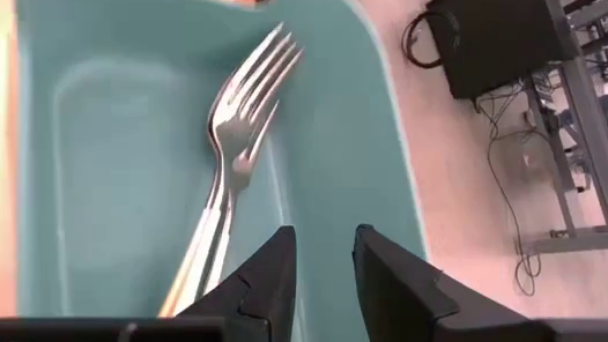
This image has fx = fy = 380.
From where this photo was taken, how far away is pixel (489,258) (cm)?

~195.8 cm

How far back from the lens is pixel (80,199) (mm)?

~152 mm

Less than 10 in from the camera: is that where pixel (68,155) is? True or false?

true

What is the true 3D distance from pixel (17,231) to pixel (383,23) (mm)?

~1933 mm

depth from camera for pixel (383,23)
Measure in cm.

~185.1 cm

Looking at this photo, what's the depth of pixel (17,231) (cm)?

~13.9 cm

